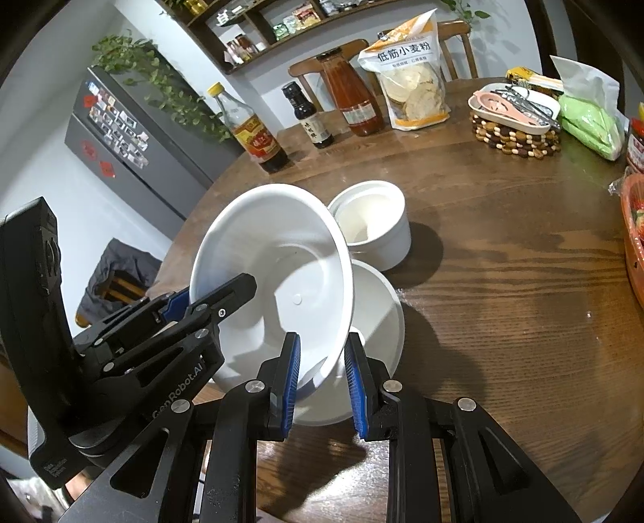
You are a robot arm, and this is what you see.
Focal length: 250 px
Comparing how far the surface at (511, 191) and the surface at (265, 105) are from the camera, the farther is the surface at (265, 105).
The camera is separated from the surface at (517, 211) by 8.1 in.
From the camera's viewpoint, the closer of the surface at (326, 340) and the surface at (460, 120) is the surface at (326, 340).
